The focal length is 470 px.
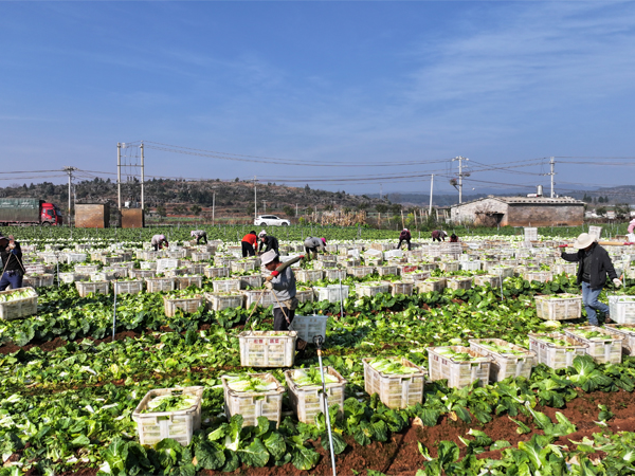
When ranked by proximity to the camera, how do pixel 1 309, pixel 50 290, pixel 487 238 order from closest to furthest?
pixel 1 309 < pixel 50 290 < pixel 487 238

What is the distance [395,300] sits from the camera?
37.7 feet

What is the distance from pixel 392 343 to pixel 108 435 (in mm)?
5373

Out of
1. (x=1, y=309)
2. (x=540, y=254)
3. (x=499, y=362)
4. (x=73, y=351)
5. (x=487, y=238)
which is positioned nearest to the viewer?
(x=499, y=362)

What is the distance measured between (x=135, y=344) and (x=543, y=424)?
677cm

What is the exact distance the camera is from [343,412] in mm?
5510

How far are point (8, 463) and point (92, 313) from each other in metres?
5.99

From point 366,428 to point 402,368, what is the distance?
1051 mm

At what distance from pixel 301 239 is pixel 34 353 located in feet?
79.3

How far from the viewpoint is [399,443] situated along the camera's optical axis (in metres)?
5.23

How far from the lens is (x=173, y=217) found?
2832 inches

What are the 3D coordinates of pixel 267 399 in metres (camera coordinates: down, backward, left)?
(1.78, -5.21, 0.55)

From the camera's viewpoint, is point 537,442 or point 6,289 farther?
point 6,289

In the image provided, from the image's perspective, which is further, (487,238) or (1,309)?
(487,238)

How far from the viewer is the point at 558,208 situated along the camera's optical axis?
172 ft

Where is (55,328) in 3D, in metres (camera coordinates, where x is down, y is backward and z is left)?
(1.75, -9.08, 5.07)

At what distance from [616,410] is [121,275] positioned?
12.8 meters

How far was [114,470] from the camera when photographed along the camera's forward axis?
4.46 m

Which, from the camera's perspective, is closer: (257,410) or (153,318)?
(257,410)

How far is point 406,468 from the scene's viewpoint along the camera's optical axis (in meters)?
4.83

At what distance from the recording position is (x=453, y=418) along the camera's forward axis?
5647mm

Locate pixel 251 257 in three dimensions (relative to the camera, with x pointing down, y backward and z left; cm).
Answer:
(71, -1701, 238)

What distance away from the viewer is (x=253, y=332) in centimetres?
733
